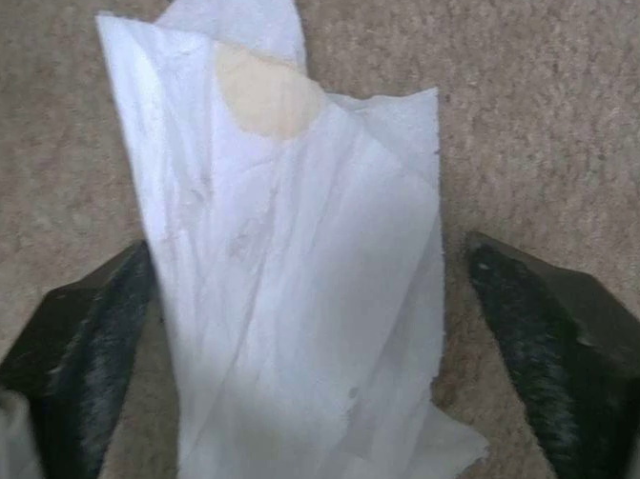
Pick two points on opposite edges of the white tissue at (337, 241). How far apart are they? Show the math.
Real size: about 8.0 cm
Opposite edges: (156, 270), (440, 225)
Size in the image = sqrt((440 - 156)^2 + (270 - 225)^2) = 288 px
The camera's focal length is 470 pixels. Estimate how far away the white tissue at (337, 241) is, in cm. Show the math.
Depth = focal length * real size / size in the image = 470 * 8.0 / 288 = 13.1 cm
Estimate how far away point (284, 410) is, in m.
0.123
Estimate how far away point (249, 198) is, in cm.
12.9
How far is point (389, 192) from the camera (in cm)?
12.7
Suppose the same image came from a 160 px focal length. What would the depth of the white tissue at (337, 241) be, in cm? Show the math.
Depth = focal length * real size / size in the image = 160 * 8.0 / 288 = 4.4 cm
